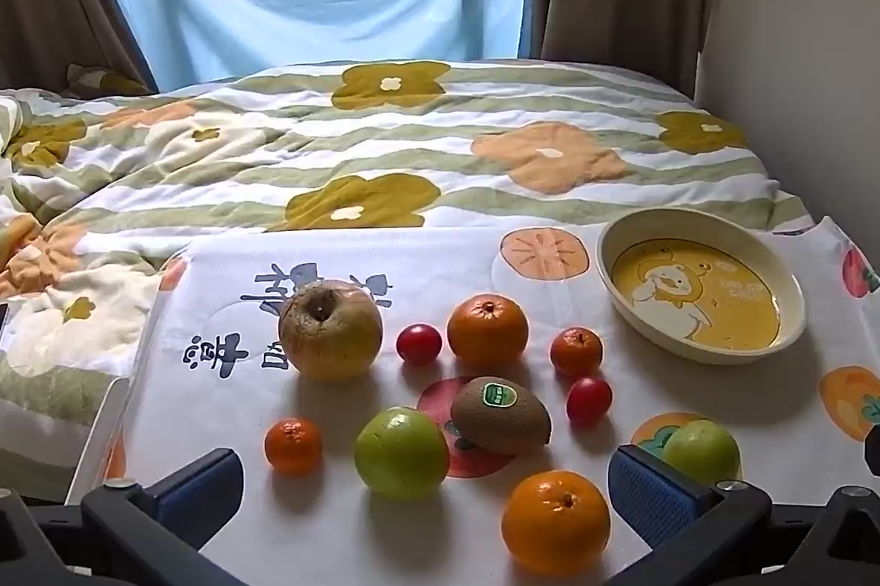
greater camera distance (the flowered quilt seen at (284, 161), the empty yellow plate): flowered quilt
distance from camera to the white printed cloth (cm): 31.9
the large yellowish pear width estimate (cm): 7.2
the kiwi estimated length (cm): 6.7
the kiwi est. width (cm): 4.6
